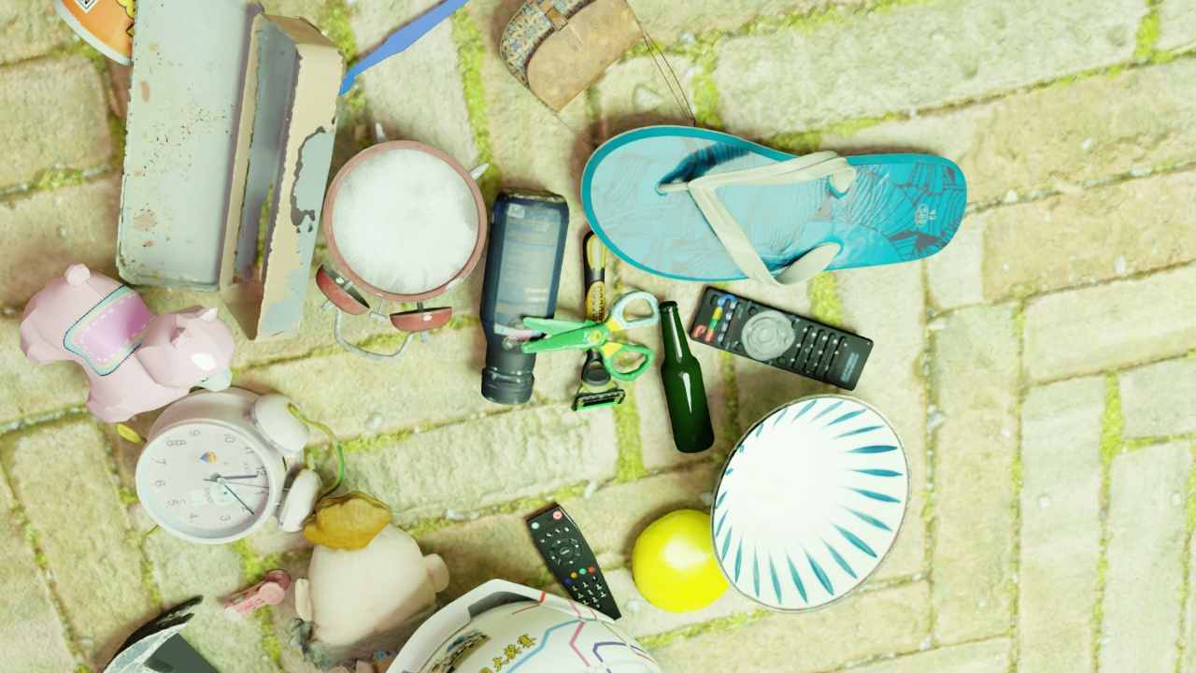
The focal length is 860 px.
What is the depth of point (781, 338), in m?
0.669
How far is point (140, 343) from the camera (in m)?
0.556
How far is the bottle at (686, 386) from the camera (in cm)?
67.7
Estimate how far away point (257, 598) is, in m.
0.714
